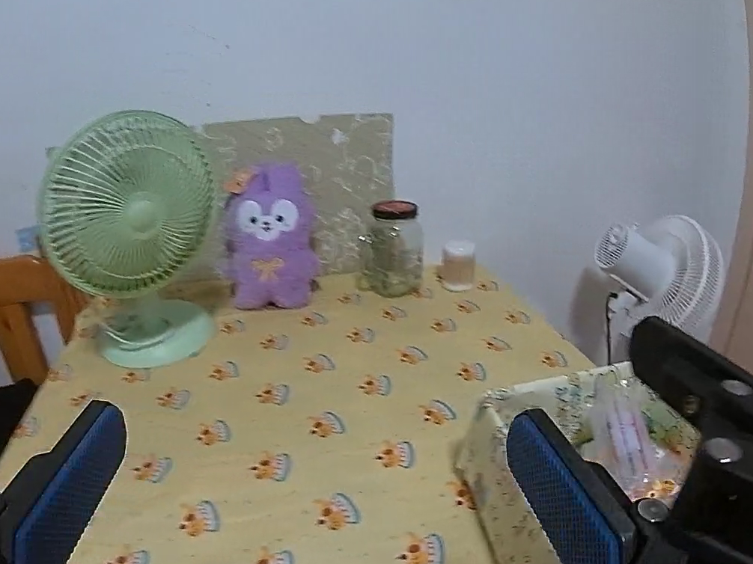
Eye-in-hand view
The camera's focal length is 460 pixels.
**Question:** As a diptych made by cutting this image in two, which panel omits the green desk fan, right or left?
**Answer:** Right.

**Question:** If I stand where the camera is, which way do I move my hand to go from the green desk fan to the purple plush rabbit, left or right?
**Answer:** Right.

